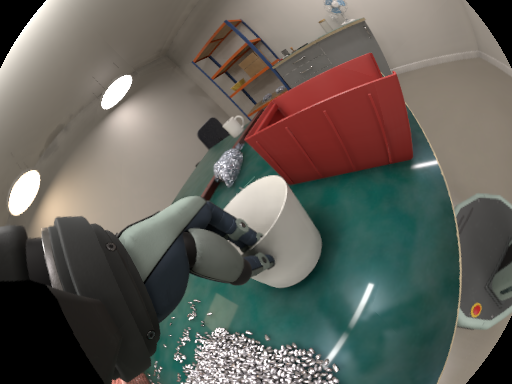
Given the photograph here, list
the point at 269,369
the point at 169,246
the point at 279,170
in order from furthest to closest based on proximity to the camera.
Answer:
the point at 279,170 → the point at 269,369 → the point at 169,246

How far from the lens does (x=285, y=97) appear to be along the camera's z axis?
31.8cm

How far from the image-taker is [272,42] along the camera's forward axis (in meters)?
1.768

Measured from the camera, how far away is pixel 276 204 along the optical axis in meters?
0.241

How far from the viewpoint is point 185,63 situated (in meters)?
2.405

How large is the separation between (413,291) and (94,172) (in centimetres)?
268.0

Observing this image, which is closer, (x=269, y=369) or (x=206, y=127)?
(x=269, y=369)

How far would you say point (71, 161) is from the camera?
126.2 cm

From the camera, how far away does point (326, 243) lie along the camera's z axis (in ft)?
0.650

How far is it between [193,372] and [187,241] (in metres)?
0.299

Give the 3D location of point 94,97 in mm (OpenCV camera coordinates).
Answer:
(-2374, -1389, 1427)

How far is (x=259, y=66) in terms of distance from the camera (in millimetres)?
1886

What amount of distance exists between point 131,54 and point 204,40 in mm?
1199

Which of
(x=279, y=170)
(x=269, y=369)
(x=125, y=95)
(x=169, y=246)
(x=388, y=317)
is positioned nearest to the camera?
(x=169, y=246)

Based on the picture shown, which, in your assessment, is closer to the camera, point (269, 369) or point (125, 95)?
point (269, 369)

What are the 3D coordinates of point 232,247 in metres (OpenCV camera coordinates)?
(-0.013, 0.030, 0.090)

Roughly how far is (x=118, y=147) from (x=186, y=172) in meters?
1.133

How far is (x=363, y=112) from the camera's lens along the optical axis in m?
0.153

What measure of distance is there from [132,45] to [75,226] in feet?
9.439

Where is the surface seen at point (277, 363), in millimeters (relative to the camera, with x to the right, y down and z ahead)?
(24, 192, 122)

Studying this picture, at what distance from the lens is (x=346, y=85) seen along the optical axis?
9.56 inches

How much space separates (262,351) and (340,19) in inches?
108.01

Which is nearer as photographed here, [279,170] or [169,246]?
[169,246]
